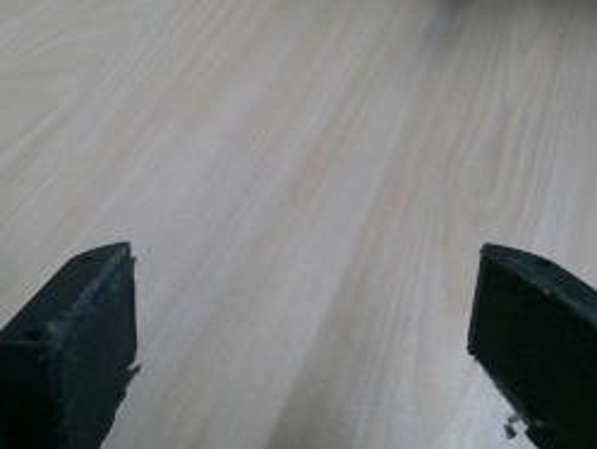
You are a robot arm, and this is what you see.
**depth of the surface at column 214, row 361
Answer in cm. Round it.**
About 14 cm

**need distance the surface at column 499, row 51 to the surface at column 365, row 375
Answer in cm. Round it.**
About 18 cm

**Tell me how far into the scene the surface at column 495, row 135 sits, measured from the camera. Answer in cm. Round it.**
About 22 cm

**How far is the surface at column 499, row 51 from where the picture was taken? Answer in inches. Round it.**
About 10 in

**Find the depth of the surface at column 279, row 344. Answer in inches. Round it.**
About 6 in

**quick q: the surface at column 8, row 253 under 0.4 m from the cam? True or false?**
True

